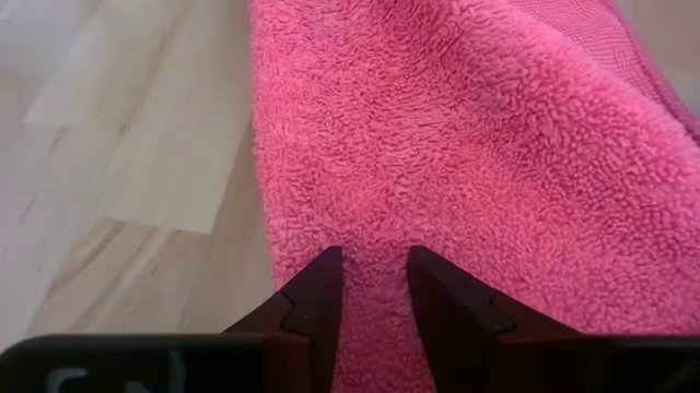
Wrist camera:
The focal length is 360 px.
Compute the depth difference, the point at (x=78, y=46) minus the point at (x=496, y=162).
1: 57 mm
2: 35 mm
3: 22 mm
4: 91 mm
2
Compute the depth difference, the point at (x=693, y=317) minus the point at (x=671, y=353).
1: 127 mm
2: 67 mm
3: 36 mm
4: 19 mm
2
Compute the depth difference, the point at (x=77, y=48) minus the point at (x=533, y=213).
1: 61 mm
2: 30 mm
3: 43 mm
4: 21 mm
3
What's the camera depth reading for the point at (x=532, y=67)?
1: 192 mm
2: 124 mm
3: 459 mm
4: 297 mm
2
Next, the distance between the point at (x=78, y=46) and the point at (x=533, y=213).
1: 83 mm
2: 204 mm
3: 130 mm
2
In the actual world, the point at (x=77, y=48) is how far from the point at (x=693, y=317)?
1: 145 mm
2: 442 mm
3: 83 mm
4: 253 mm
4
